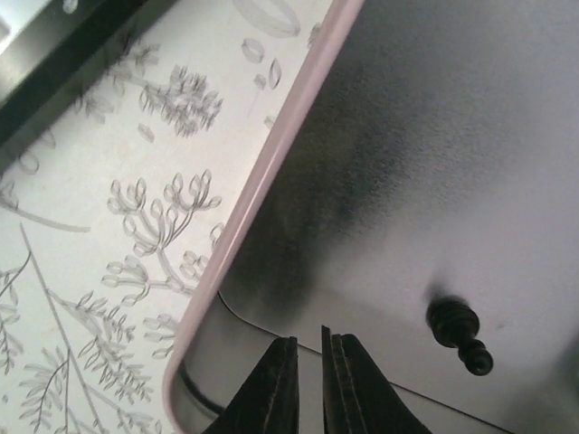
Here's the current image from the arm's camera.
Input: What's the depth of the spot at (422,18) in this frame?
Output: 4.4 inches
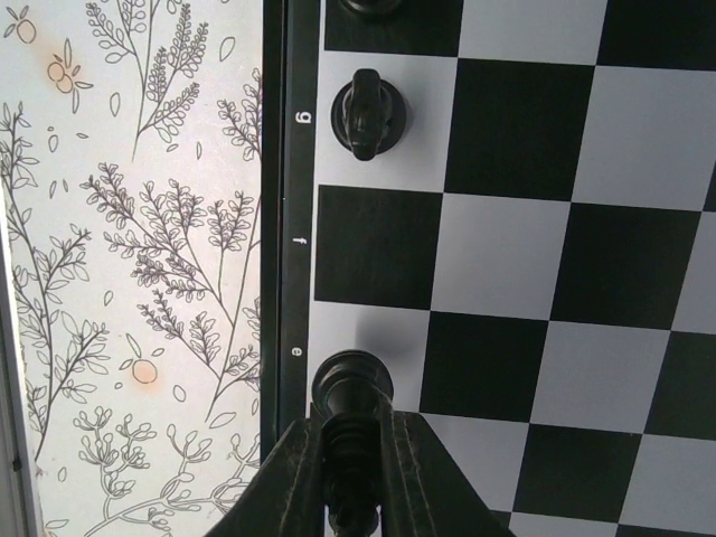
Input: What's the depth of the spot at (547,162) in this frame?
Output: 4.6 inches
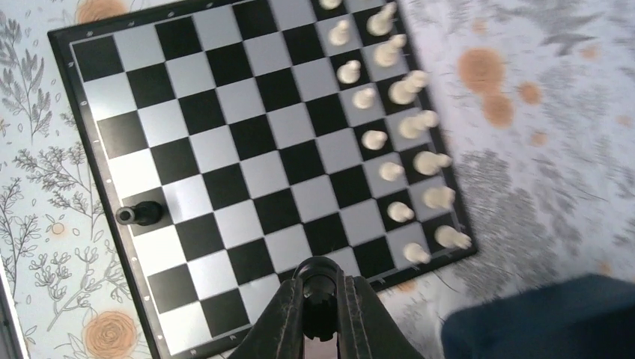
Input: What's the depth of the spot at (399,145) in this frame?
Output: 10.8 inches
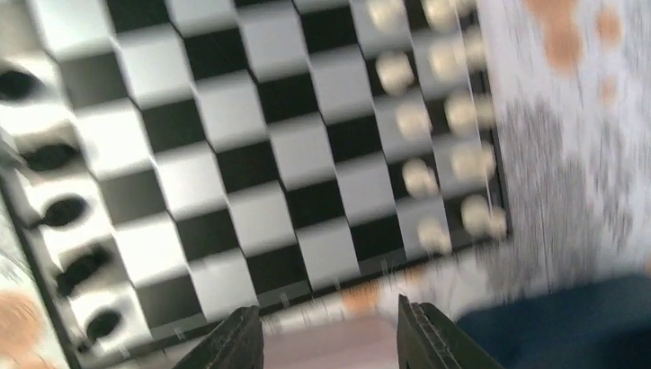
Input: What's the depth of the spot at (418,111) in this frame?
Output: 9.2 inches
